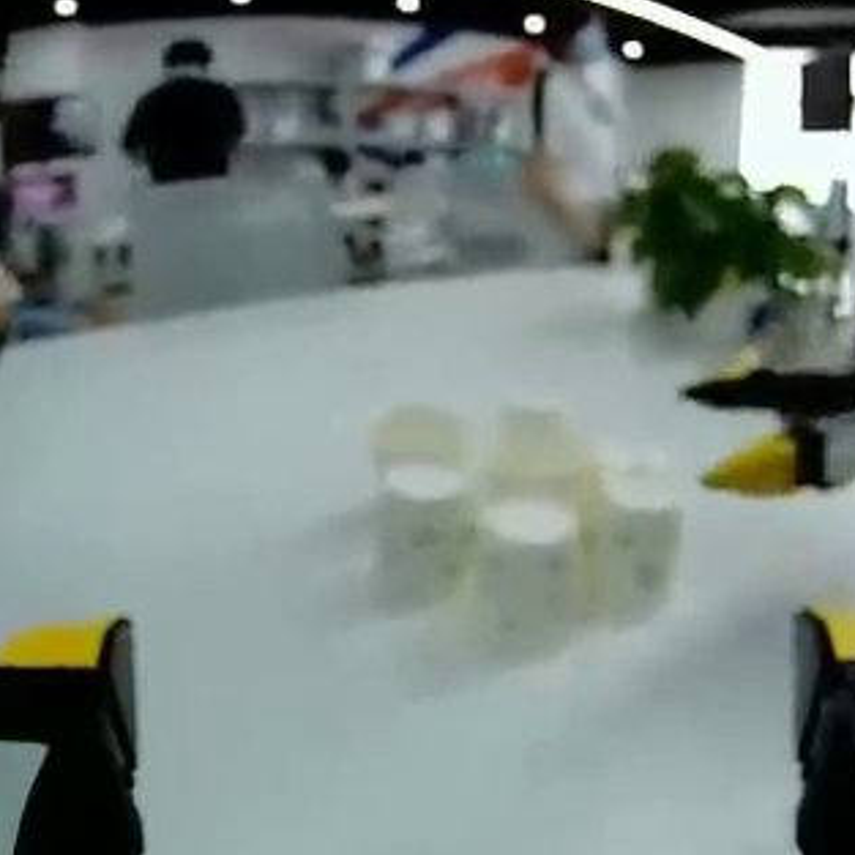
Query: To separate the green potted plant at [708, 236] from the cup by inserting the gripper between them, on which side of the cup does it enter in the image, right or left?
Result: Right.
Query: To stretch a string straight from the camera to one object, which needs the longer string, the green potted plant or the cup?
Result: The green potted plant.
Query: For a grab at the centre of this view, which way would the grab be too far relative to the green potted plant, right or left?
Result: Left.
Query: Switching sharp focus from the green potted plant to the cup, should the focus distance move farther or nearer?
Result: Nearer.
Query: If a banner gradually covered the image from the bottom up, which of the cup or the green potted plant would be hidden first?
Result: The cup.
